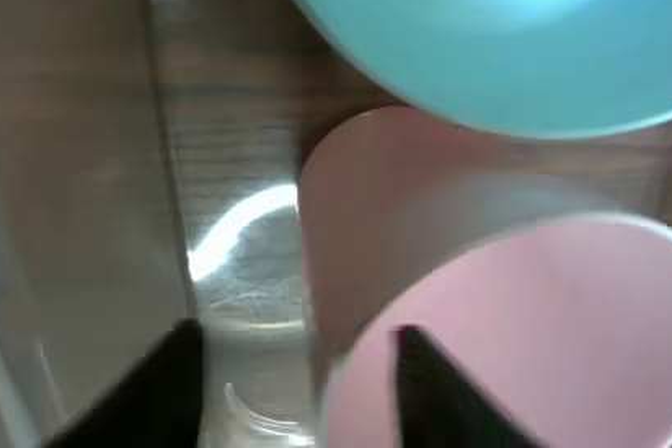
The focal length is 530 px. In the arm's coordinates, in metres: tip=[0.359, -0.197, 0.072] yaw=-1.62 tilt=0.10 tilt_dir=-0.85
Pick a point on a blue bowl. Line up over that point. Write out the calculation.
Blue bowl: at (571, 35)
Spot straight below the gripper: (283, 169)
Offset right in the image: about 0.065 m
Offset up in the image: about 0.048 m
Image right, in the arm's axes = (cos(yaw), sin(yaw)) = (cos(-1.62), sin(-1.62)) = (-0.049, -0.999)
Image up, in the arm's axes = (-sin(yaw), cos(yaw)) = (0.999, -0.049)
Move = offset right * image right + offset up * image up = 0.065 * (-0.049, -0.999) + 0.048 * (0.999, -0.049) = (0.045, -0.067) m
Goal = tip + move = (0.359, -0.197) + (0.045, -0.067) = (0.404, -0.264) m
Distance to move = sqrt(0.045^2 + (-0.067)^2) = 0.081 m
Lined up before the move (within 0.02 m)? 0.081 >= 0.02, so no
